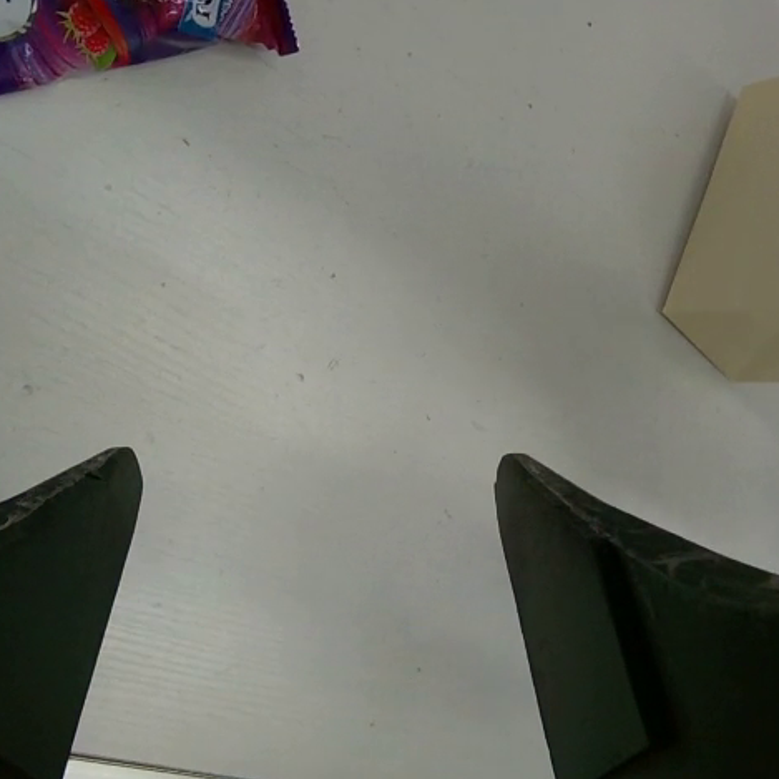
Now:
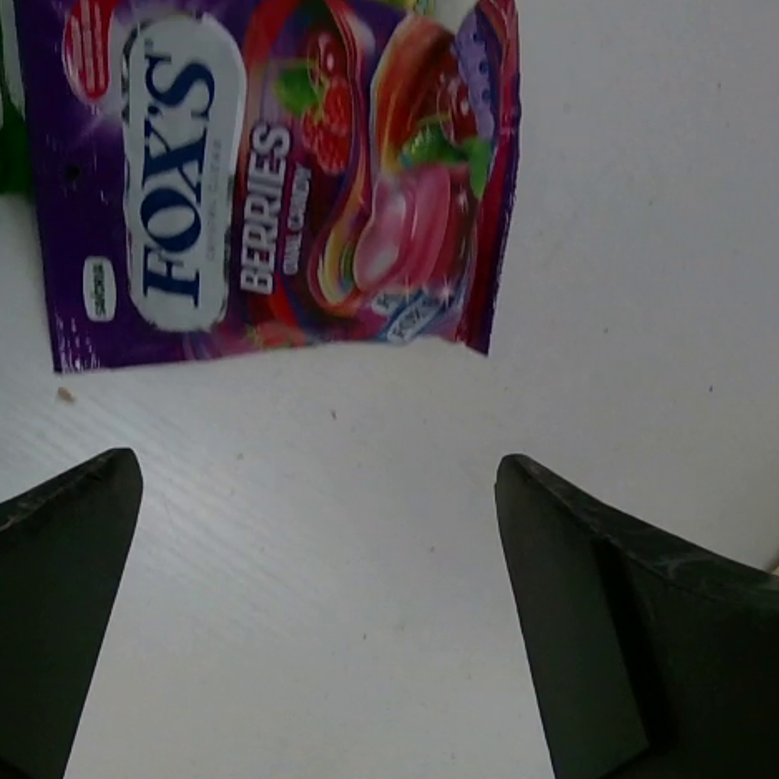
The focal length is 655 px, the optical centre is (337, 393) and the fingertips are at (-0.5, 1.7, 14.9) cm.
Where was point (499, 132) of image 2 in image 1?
out of view
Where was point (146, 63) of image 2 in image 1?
out of view
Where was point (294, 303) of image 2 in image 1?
out of view
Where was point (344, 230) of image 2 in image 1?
out of view
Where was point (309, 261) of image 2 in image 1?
out of view
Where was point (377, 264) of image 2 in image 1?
out of view
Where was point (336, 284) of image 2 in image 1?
out of view
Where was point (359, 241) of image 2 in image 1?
out of view
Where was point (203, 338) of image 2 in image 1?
[28, 45]
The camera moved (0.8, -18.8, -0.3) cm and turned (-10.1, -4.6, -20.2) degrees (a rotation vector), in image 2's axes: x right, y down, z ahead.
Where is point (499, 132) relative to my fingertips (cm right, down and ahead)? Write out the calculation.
Match in image 1: out of view, so can't triangulate
Depth by eye ≈ 21.3 cm
Right of the camera = (x - centre x) * depth / focal length = (499 - 337) * 21.3 / 655 = 5.3 cm
Down from the camera = (y - centre y) * depth / focal length = (132 - 393) * 21.3 / 655 = -8.5 cm
From the fingertips = (right, down, depth) - fingertips = (5.3, -8.5, 21.3) - (-0.5, 1.7, 14.9) = (5.8, -10.2, 6.4) cm
Between the fingers? no
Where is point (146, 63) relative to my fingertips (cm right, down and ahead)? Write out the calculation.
Match in image 1: out of view, so can't triangulate
Depth by eye ≈ 17.6 cm
Right of the camera = (x - centre x) * depth / focal length = (146 - 337) * 17.6 / 655 = -5.1 cm
Down from the camera = (y - centre y) * depth / focal length = (63 - 393) * 17.6 / 655 = -8.9 cm
From the fingertips = (right, down, depth) - fingertips = (-5.1, -8.9, 17.6) - (-0.5, 1.7, 14.9) = (-4.6, -10.6, 2.7) cm
Between the fingers? no
